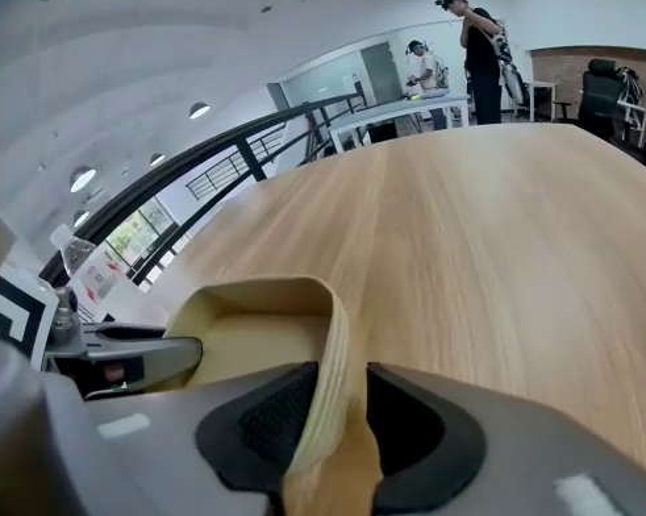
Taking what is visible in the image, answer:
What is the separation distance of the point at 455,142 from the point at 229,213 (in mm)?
625

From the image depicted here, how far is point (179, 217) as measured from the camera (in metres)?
6.219

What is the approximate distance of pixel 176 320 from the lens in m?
0.157

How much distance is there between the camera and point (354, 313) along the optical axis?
157 mm

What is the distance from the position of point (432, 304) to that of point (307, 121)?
506.7 centimetres

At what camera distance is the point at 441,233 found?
0.179m

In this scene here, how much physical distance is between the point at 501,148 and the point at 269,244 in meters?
0.454

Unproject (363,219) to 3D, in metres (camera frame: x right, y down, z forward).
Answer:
(0.053, -0.051, 0.253)

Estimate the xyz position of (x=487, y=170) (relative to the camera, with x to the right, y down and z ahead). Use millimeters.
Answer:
(242, -135, 225)

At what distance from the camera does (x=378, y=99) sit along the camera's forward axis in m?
4.425

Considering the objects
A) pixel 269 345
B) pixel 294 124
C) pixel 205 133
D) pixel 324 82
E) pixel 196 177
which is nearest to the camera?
pixel 269 345

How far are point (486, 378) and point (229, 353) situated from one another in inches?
7.18

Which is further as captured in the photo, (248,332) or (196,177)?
(196,177)

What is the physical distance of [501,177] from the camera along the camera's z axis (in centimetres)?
20.1

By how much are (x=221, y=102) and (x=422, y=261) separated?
6.387 metres

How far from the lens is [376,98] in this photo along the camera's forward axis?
440.2 centimetres

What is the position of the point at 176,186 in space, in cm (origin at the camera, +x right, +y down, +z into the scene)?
(-519.5, -254.2, 607.9)

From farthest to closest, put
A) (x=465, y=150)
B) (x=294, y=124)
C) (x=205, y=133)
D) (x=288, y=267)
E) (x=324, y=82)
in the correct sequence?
(x=205, y=133)
(x=324, y=82)
(x=294, y=124)
(x=465, y=150)
(x=288, y=267)

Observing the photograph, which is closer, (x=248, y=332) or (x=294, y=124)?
(x=248, y=332)

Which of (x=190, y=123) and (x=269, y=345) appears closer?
(x=269, y=345)

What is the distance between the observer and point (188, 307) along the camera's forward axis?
6.57 inches

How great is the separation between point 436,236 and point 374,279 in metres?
0.079

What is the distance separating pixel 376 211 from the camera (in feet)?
0.834
